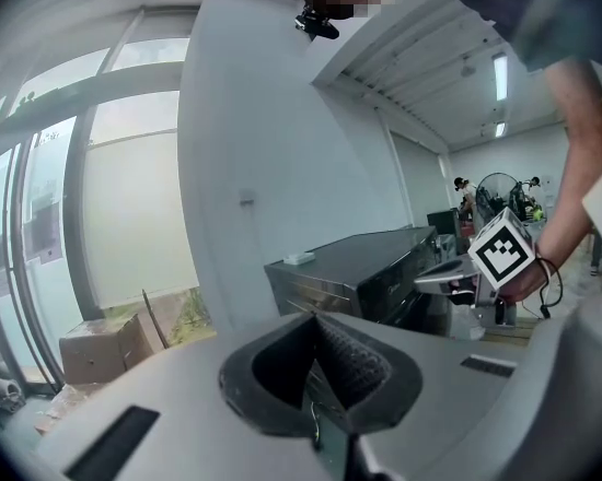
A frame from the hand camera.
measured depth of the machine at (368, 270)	0.4 m
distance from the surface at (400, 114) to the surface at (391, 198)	1.7 m
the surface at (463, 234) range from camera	2.5 m
